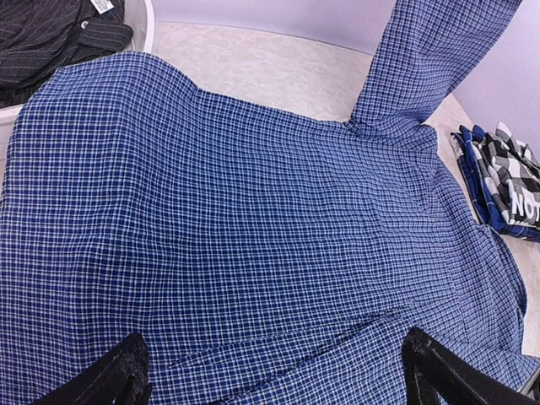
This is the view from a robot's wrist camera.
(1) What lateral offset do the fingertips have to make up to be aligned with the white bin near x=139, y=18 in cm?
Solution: Close to 16.8 centimetres to the left.
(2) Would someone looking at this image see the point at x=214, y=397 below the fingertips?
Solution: Yes.
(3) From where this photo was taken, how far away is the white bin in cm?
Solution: 30.7 centimetres or so.
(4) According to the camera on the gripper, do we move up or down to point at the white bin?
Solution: Go up.
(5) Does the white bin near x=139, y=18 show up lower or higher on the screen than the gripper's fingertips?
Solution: In the photo, the white bin near x=139, y=18 appears higher than the gripper's fingertips.
